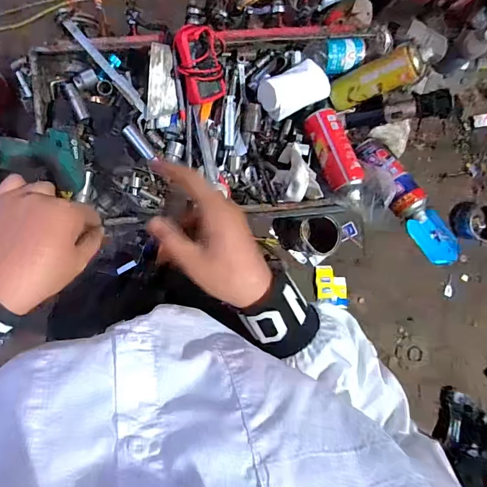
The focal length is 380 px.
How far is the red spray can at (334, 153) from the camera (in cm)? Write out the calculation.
Endpoints: (317, 110), (357, 199)
Real size ≈ 19.2 cm
Size in the image = √((357 - 317)² + (199 - 110)²) = 98 px
Distance = focal length × real size / size in the image = 380 × 19.2 / 98 = 74.4 cm
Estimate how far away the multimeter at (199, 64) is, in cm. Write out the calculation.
Endpoints: (191, 24), (207, 104)
Real size ≈ 15.7 cm
Size in the image = √((207 - 191)² + (104 - 24)²) = 82 px
Distance = focal length × real size / size in the image = 380 × 15.7 / 82 = 72.8 cm
